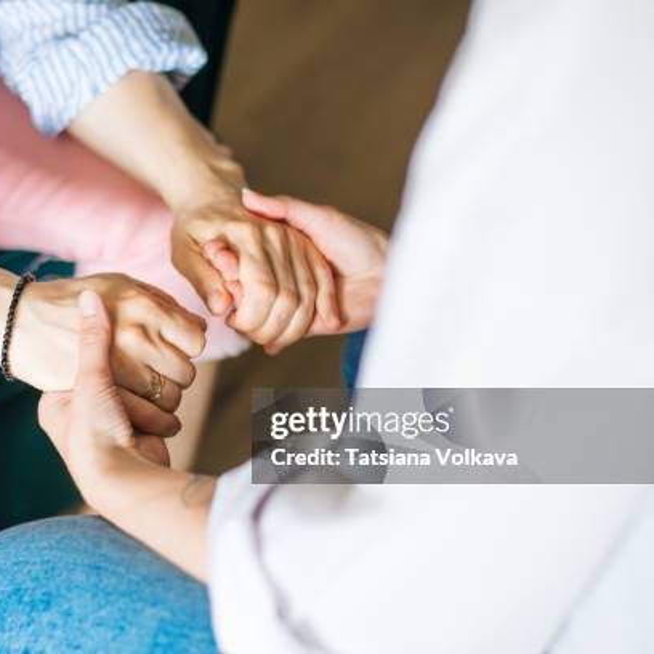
Q: Estimate the distance between the camera and the black beaded bracelet at column 12, row 321. Round it.
A: Approximately 31 inches
